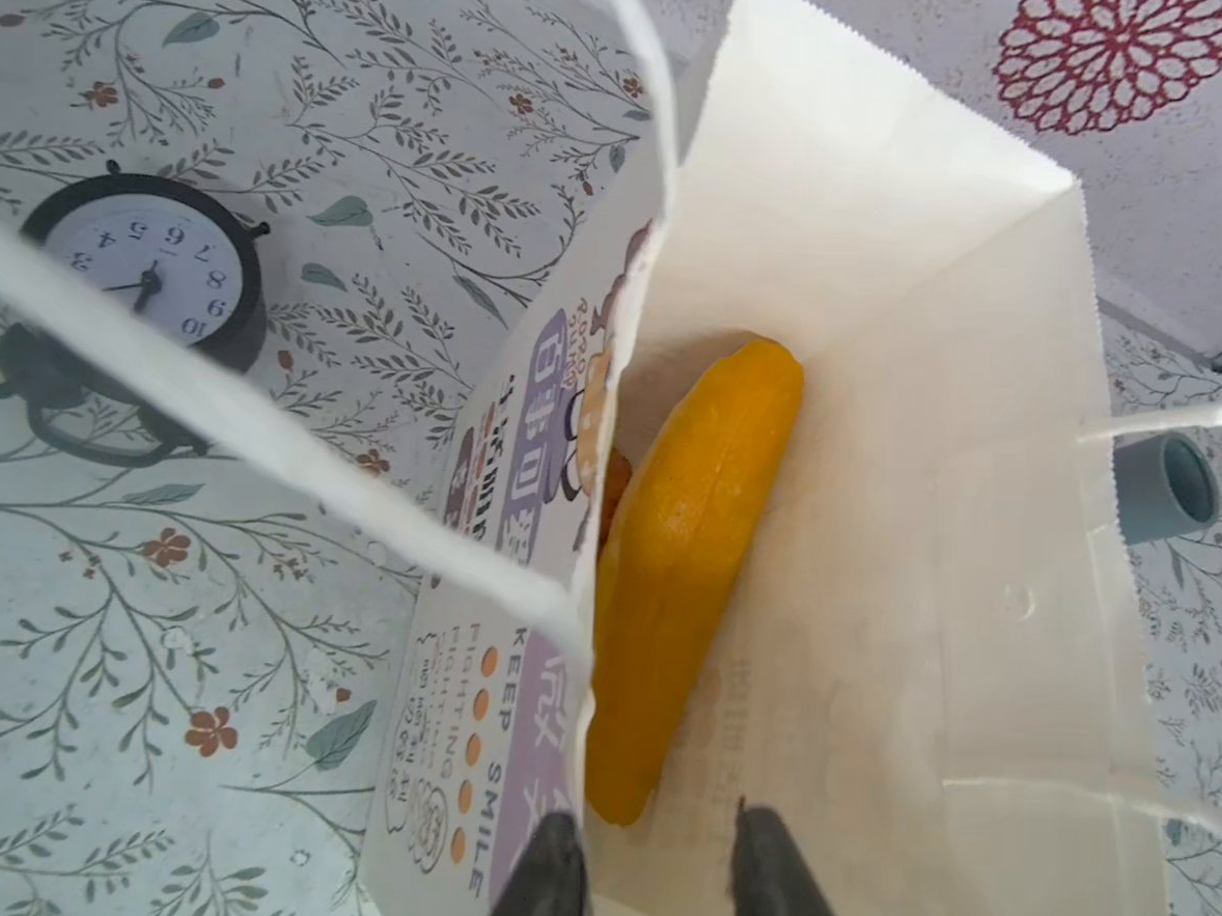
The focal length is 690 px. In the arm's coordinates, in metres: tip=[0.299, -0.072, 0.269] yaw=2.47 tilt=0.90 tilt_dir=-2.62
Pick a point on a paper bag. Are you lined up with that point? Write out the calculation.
Paper bag: pixel (922, 681)
Where the gripper would land if lowered straight down: (410, 767)
Offset right in the picture ~ 0.102 m
Offset up in the picture ~ 0.026 m
Picture right, in the arm's axes = (cos(yaw), sin(yaw)) = (cos(2.47), sin(2.47)) = (-0.783, 0.622)
Picture up, in the arm's axes = (-sin(yaw), cos(yaw)) = (-0.622, -0.783)
Move = offset right * picture right + offset up * picture up = 0.102 * (-0.783, 0.622) + 0.026 * (-0.622, -0.783) = (-0.096, 0.043) m
Goal = tip + move = (0.299, -0.072) + (-0.096, 0.043) = (0.203, -0.029) m
Length of the move = sqrt((-0.096)**2 + 0.043**2) = 0.105 m
Lined up (within 0.02 m)? 0.105 >= 0.02, so no
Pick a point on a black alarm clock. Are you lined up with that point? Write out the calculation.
Black alarm clock: pixel (134, 231)
Where the gripper would land if lowered straight down: (410, 767)
Offset right in the picture ~ -0.142 m
Offset up in the picture ~ 0.205 m
Picture right, in the arm's axes = (cos(yaw), sin(yaw)) = (cos(2.47), sin(2.47)) = (-0.783, 0.622)
Picture up, in the arm's axes = (-sin(yaw), cos(yaw)) = (-0.622, -0.783)
Move = offset right * picture right + offset up * picture up = -0.142 * (-0.783, 0.622) + 0.205 * (-0.622, -0.783) = (-0.016, -0.249) m
Goal = tip + move = (0.299, -0.072) + (-0.016, -0.249) = (0.283, -0.321) m
Length of the move = sqrt((-0.016)**2 + (-0.249)**2) = 0.250 m
Lined up (within 0.02 m)? 0.250 >= 0.02, so no
